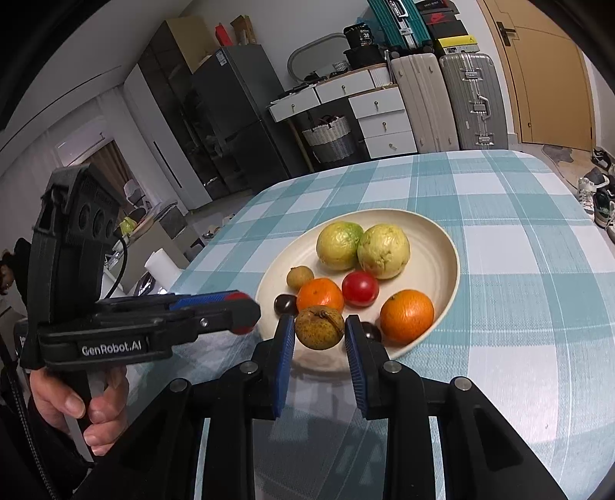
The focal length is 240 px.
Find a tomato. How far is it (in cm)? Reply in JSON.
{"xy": [359, 287], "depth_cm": 20.3}
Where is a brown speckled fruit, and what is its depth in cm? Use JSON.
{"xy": [319, 325], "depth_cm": 12.4}
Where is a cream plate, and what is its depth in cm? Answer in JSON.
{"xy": [432, 269], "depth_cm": 21.4}
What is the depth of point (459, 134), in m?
1.220
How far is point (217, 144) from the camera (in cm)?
226.5
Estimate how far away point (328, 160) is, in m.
1.846
